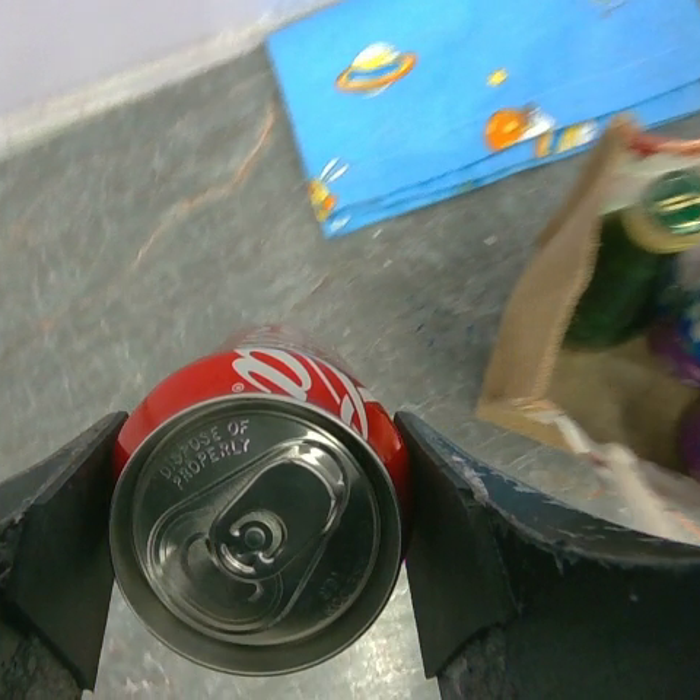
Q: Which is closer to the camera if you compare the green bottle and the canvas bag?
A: The green bottle.
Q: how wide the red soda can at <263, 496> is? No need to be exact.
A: 6 centimetres.
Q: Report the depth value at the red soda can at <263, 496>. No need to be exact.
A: 10 centimetres.
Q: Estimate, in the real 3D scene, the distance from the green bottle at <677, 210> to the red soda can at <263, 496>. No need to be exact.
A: 19 centimetres.
